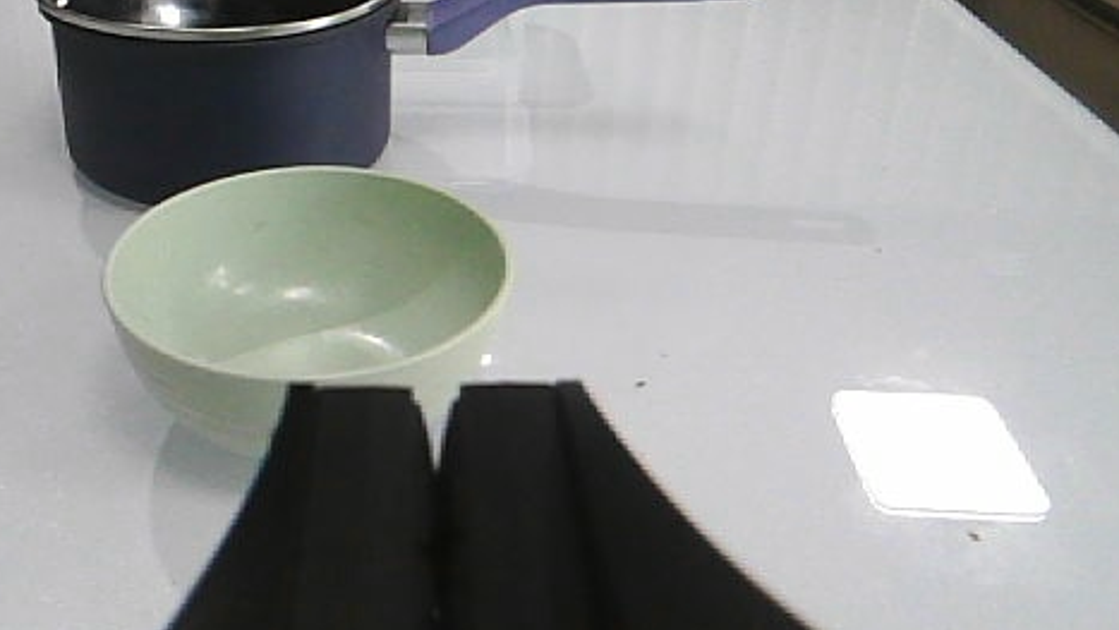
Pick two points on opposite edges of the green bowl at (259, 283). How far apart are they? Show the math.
Real span ≈ 13.1 cm
Edge pixels: (120, 338), (508, 261)
Span in pixels = √((508 − 120)² + (338 − 261)²) = 396 px
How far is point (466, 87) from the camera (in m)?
0.690
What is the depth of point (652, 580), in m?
0.082
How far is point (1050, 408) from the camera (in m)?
0.430
